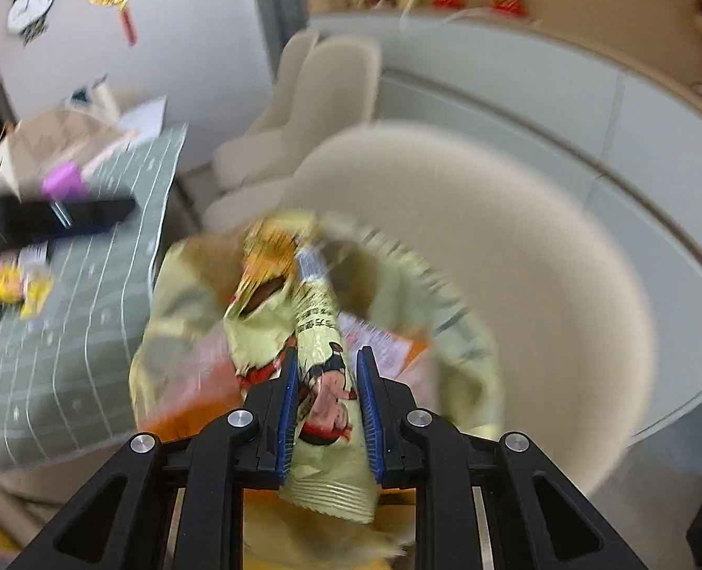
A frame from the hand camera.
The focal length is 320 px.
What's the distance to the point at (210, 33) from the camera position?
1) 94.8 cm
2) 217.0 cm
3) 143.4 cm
3) 143.4 cm
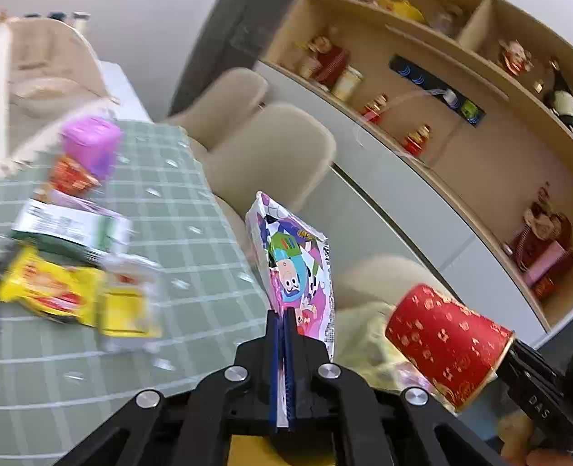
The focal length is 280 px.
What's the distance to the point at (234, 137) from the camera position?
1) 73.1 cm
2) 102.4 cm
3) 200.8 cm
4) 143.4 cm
2) 102.4 cm
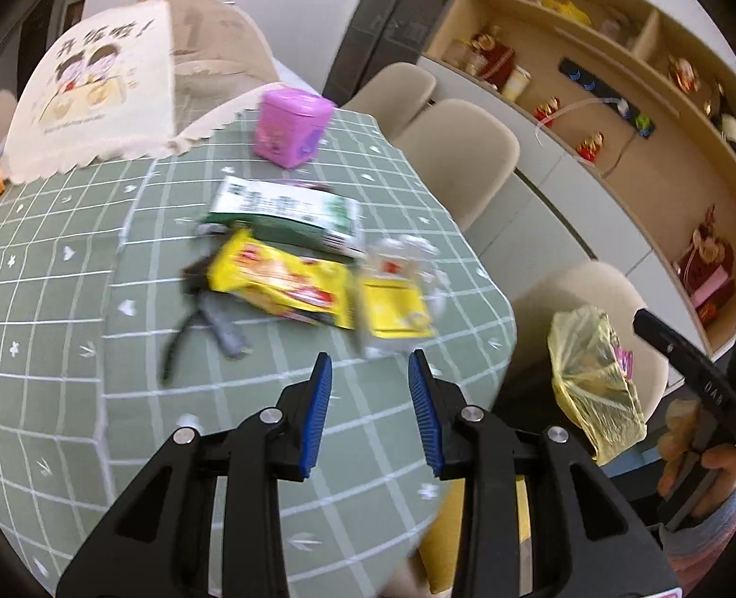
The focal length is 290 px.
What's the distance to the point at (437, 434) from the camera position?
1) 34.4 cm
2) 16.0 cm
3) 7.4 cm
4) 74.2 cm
3) 7.4 cm
